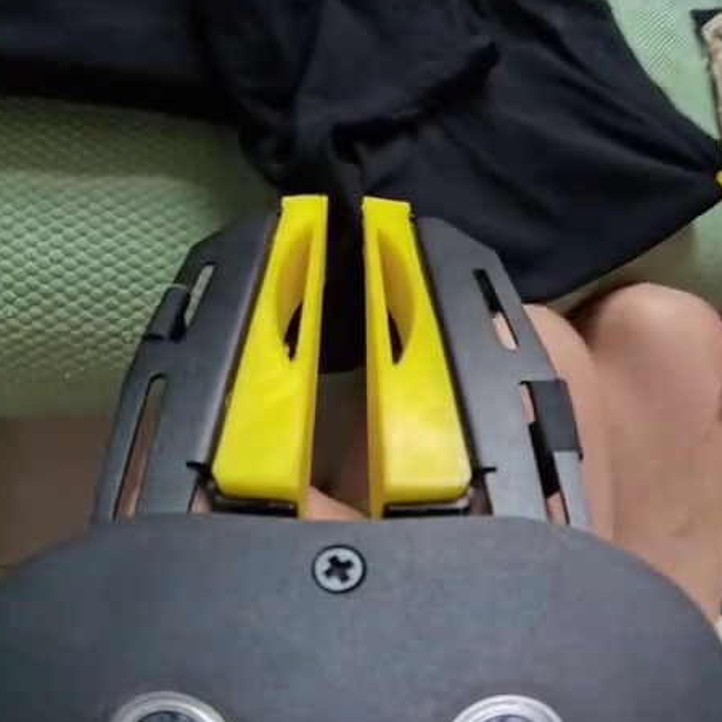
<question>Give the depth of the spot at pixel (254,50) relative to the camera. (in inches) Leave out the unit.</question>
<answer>8.2</answer>
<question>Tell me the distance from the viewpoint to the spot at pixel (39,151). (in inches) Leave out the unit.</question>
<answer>7.7</answer>
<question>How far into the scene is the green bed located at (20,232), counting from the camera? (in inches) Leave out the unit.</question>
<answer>7.7</answer>
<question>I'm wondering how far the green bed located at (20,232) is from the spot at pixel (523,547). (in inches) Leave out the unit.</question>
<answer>10.3</answer>
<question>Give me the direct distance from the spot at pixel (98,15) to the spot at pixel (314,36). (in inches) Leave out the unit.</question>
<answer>5.3</answer>
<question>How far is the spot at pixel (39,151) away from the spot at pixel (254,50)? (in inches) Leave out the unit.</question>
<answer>5.5</answer>
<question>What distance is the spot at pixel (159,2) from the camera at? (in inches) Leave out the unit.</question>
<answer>7.0</answer>
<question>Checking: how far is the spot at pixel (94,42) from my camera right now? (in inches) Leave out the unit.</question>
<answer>6.5</answer>
